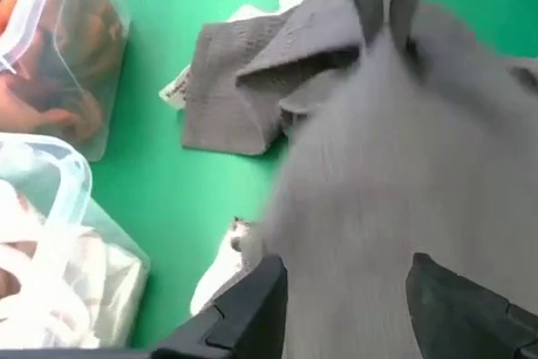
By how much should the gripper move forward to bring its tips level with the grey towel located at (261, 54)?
Approximately 28.9 cm
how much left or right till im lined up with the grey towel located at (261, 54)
5.7 cm left
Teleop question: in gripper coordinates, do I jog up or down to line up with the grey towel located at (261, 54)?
Up
